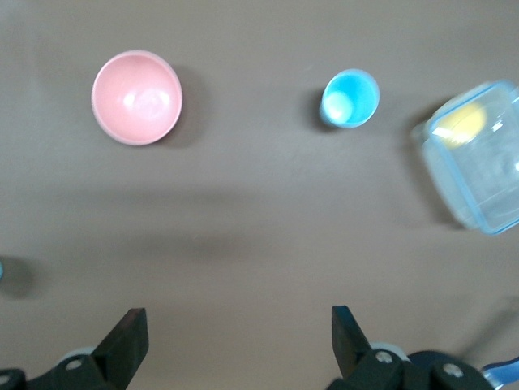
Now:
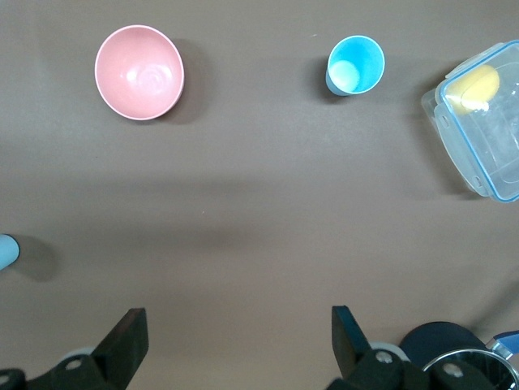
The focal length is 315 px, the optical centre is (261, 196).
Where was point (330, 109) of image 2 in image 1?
[324, 138]
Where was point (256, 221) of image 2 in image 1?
[249, 247]
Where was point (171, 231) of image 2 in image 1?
[162, 256]
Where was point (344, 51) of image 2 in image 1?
[339, 84]
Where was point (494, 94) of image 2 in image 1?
[481, 130]
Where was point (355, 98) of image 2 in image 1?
[348, 129]
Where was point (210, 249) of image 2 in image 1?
[201, 274]
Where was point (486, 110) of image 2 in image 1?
[474, 144]
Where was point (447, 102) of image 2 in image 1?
[437, 136]
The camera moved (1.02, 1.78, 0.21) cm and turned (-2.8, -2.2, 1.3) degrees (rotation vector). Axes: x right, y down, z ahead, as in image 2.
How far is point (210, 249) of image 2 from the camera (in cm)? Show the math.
Match in image 1: (201, 274)
Lens distortion: small
With the camera's turn undone = (201, 274) rotated by (2.8, 2.2, -1.3) degrees = (216, 259)
Parallax in y = 259 - 249 = 10 px
Pixels from centre = 259 - 196 = 63 px
Depth = (focal length × move down - pixels from centre × move ahead) / parallax = (315 × 1.78 - 63 × 0.21) / 10 = (560.7 - 13.23) / 10 = 547.47 / 10 = 54.7 cm
